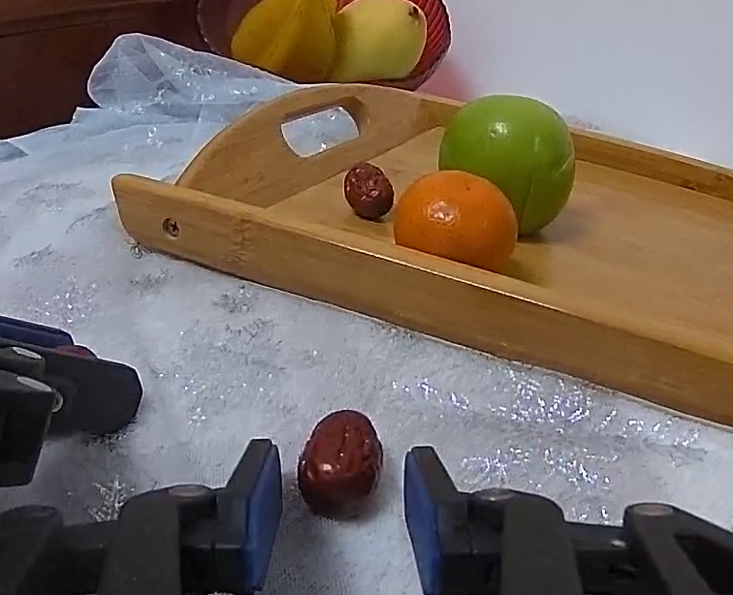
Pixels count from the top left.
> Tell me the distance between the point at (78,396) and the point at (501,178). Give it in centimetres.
Roughly 18.2 centimetres.
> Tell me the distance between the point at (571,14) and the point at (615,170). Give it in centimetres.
Roughly 30.1 centimetres.
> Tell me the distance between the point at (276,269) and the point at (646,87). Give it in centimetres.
Roughly 52.6 centimetres.
